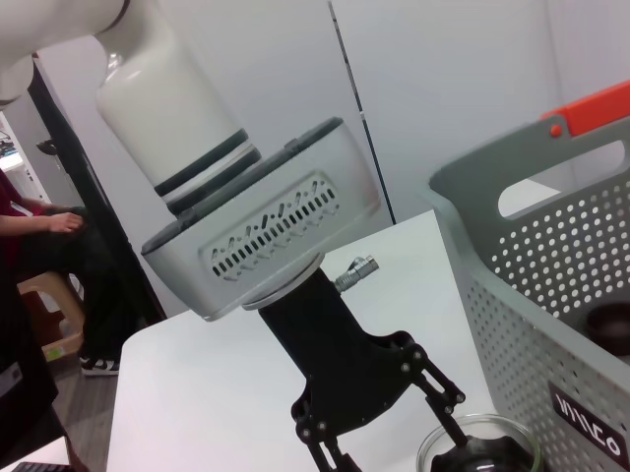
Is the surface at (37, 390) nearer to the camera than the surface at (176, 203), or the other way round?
the surface at (176, 203)
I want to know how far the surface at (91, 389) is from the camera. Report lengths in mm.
2208 mm
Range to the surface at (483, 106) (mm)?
873 mm
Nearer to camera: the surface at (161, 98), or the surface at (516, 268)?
the surface at (161, 98)
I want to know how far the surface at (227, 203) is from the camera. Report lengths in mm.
276 mm
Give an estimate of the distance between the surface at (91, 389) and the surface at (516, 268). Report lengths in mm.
2079 mm
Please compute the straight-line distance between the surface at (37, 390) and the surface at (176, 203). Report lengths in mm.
754 mm
